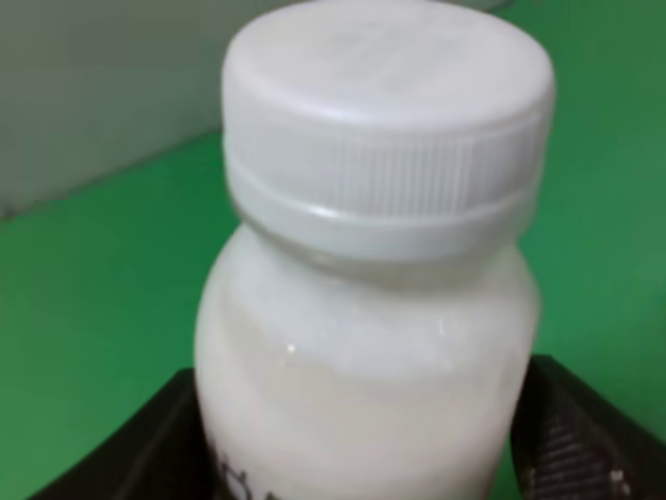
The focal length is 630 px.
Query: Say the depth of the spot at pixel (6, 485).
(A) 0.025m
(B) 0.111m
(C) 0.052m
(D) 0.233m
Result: (D)
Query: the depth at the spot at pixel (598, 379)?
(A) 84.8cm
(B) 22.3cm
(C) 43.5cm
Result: (B)
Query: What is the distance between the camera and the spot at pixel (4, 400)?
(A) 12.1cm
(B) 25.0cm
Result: (B)
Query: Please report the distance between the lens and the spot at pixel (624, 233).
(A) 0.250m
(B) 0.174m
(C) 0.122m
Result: (A)
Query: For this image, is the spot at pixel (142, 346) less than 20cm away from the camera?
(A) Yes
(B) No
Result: (B)
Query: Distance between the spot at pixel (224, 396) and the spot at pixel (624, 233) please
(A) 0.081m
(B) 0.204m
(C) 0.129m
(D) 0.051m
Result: (B)
